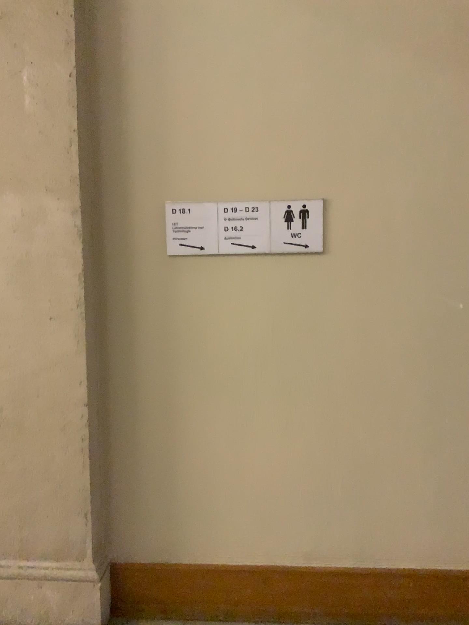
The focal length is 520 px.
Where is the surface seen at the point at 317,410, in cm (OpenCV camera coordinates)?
(35, 43, 214)

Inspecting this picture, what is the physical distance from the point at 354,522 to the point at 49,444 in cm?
130

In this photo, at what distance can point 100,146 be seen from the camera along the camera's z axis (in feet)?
6.88

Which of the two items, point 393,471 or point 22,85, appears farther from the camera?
point 393,471

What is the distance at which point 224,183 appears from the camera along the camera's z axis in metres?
2.09

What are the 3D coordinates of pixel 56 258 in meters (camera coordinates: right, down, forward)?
(-0.69, -0.18, 2.02)

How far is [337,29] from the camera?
2.01 metres

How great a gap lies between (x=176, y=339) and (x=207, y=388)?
24cm

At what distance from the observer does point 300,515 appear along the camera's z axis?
2.18 m

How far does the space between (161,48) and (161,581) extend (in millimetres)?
2200

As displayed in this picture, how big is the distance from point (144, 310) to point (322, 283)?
2.43ft

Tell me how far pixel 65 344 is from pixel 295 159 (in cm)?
117

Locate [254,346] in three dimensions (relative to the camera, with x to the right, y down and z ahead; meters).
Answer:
(0.08, 0.17, 2.13)

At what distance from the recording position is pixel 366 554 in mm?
2172

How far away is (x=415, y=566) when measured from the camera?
2158 millimetres

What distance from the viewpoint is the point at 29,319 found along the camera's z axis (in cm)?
205

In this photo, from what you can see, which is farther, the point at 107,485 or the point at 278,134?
the point at 107,485

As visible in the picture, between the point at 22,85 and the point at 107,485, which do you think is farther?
the point at 107,485

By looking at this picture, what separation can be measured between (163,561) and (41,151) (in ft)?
5.80

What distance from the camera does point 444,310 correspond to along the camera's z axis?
2059 mm

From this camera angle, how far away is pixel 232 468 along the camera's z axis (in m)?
2.18
